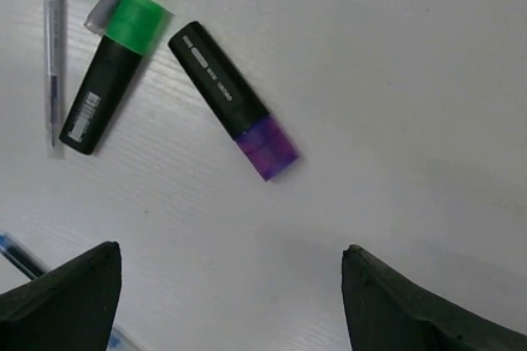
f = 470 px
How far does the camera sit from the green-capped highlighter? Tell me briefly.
I'd estimate 283 mm.
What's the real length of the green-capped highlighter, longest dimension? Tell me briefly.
Around 103 mm long.
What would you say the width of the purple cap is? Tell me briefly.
I'd put it at 26 mm.
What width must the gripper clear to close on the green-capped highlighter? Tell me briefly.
26 mm, roughly.
